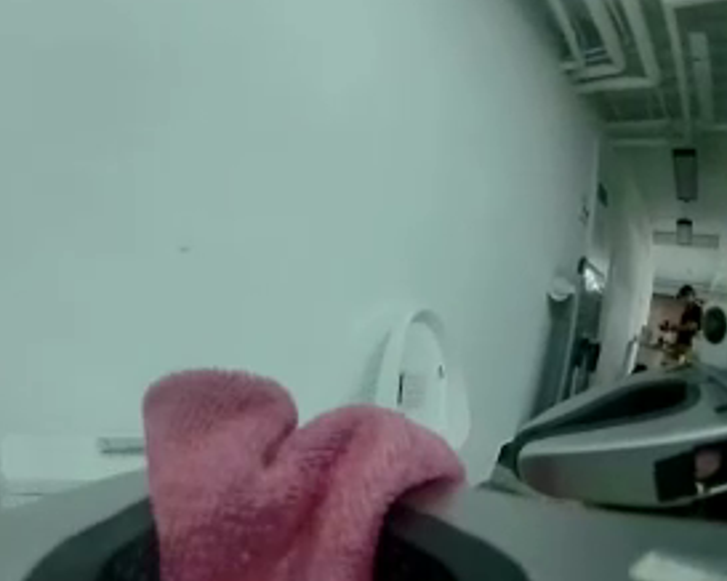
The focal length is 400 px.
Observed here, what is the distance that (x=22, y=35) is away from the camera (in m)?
0.419

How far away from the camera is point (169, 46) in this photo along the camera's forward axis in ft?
2.024

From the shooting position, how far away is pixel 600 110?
294.2 centimetres

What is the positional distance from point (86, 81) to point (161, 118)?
154 mm

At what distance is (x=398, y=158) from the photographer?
113.9cm

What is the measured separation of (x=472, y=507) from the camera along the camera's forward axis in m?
0.076

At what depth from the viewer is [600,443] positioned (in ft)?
0.547

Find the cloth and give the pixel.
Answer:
(286, 539)

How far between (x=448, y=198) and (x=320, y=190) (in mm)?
575

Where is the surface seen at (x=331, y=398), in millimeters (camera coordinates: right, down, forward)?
(-78, 288, 1065)

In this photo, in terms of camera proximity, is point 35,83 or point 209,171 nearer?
point 35,83

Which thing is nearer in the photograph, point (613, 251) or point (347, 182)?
point (347, 182)

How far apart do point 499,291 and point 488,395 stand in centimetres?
45.6

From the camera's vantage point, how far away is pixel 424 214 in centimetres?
126.6

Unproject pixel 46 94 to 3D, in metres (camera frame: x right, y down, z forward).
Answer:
(-0.503, -0.325, 0.473)

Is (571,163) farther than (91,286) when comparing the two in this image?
Yes

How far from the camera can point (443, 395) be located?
1.308 meters

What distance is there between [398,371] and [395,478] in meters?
1.029
